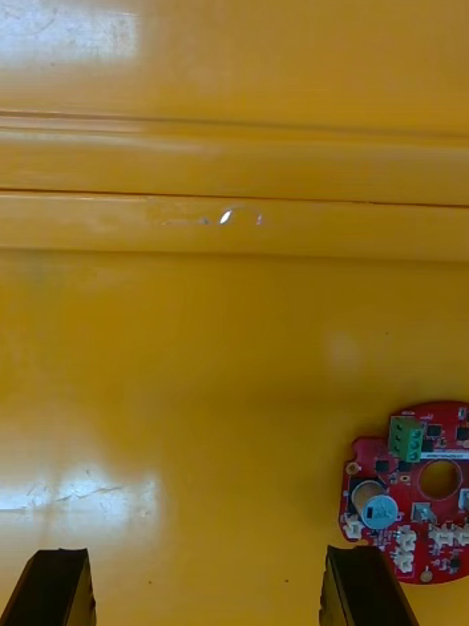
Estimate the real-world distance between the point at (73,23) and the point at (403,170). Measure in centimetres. 13.0 cm
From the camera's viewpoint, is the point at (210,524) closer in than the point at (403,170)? Nope
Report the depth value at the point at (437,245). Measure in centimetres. 14.7 cm
